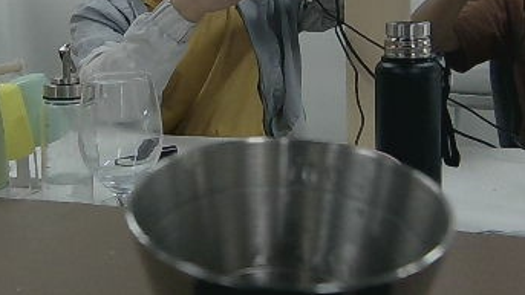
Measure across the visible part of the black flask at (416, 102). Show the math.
Real size ≈ 6.8 cm
Opposite edges: (375, 102), (441, 102)
Size in pixels = 441 - 375 = 66 px
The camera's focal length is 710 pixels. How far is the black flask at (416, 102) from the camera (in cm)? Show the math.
Depth = focal length · real size / size in pixels = 710 · 6.8 / 66 = 73.2 cm
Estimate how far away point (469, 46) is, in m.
1.48
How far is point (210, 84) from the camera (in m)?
1.40
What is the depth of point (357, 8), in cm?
108.4
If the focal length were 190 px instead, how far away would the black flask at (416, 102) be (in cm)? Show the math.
Depth = focal length · real size / size in pixels = 190 · 6.8 / 66 = 19.6 cm
